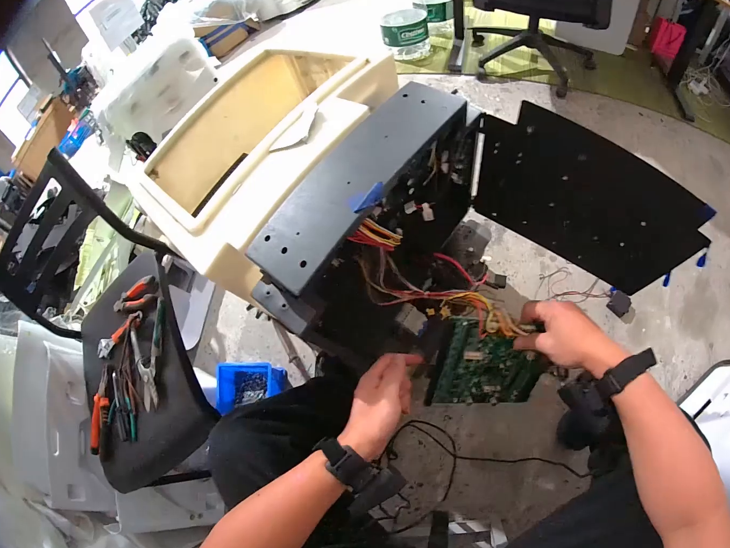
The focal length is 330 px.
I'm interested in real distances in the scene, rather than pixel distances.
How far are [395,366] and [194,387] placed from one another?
35.0 cm

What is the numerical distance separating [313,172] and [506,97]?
1.173m

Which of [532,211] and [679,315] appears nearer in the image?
[532,211]

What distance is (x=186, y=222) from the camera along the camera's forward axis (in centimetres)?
36.4

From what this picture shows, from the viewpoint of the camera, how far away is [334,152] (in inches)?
12.85

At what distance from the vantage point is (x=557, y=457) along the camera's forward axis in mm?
607

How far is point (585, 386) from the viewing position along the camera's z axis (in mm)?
273

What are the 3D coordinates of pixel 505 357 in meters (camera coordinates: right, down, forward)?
(0.176, 0.105, 0.385)

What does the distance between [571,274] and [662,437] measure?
69.3 centimetres

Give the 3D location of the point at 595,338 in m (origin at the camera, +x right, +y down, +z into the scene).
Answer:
(0.243, 0.066, 0.287)

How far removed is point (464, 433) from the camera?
69.9cm

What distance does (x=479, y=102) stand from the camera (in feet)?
3.732

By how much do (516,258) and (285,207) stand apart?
725 mm

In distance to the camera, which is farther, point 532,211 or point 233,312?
point 233,312

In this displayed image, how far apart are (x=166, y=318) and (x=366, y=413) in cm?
40.4

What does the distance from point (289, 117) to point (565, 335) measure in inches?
16.20

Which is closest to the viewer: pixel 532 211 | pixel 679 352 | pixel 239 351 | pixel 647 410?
pixel 647 410

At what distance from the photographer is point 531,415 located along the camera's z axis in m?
0.665

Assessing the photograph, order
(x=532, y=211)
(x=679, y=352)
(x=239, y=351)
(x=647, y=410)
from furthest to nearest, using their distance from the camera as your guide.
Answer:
(x=239, y=351) > (x=679, y=352) > (x=532, y=211) > (x=647, y=410)

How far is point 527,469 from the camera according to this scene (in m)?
0.620

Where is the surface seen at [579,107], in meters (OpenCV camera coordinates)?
(0.814, -0.719, 1.022)

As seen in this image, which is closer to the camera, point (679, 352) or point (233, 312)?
point (679, 352)

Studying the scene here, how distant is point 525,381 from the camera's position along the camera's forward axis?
404 mm
